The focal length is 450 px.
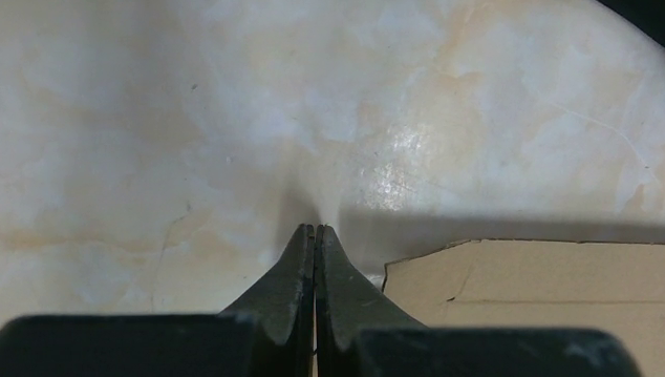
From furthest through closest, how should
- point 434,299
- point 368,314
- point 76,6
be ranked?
point 434,299 > point 76,6 > point 368,314

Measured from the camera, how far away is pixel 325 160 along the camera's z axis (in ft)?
0.483

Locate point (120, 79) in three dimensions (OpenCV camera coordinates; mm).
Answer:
(-61, -31, 127)

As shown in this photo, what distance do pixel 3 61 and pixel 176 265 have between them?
0.077 m

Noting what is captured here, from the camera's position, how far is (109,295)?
0.146m

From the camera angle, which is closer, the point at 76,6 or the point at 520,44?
the point at 76,6

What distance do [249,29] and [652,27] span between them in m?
0.132

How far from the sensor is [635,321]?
0.640ft

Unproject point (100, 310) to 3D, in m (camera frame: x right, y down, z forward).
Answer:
(-0.077, 0.040, 0.147)

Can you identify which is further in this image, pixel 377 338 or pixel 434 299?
pixel 434 299

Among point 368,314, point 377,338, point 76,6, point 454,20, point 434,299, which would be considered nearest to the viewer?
point 377,338

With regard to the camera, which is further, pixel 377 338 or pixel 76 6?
pixel 76 6

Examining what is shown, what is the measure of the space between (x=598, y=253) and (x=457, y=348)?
17.5 cm

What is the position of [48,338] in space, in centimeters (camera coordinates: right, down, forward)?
(-2.1, 1.1, 3.2)

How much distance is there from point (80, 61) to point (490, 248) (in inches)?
5.81

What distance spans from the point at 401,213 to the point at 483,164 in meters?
0.033

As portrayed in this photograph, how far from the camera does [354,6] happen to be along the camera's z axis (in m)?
0.134

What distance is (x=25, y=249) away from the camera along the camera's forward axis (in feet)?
0.446

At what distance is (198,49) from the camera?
0.423 feet

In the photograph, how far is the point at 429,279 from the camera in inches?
6.58

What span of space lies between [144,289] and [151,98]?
6.3cm

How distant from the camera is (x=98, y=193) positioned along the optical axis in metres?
0.135

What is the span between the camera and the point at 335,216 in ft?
0.506
